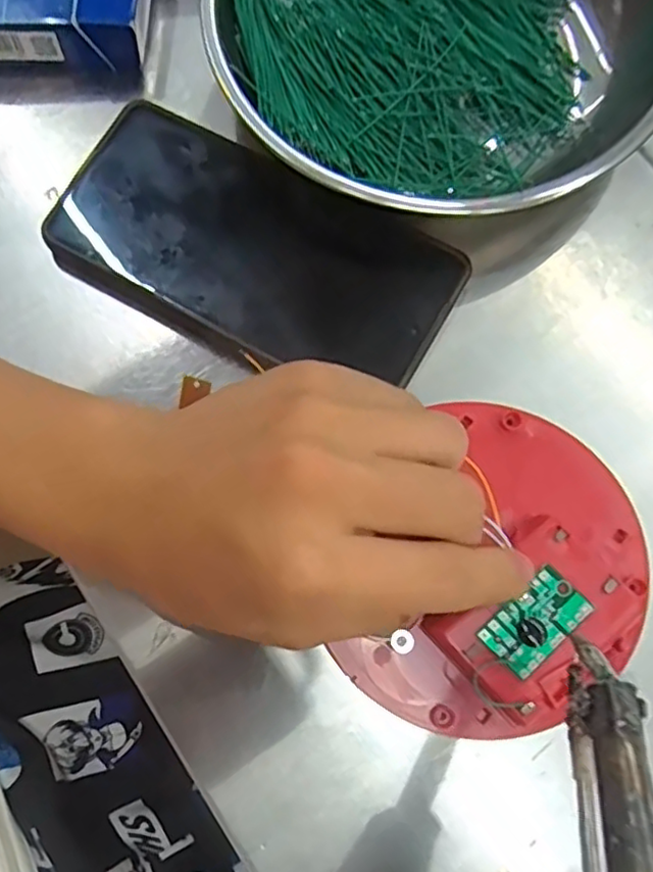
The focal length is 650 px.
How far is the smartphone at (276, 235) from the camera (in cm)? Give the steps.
Opposite edges: (75, 174), (431, 347)
True span across the line of sight ≈ 16.2 cm
Span in the image = √((431 − 75)² + (347 − 174)²) = 396 px
Distance = focal length × true span / span in the image = 650 × 16.2 / 396 = 26.6 cm
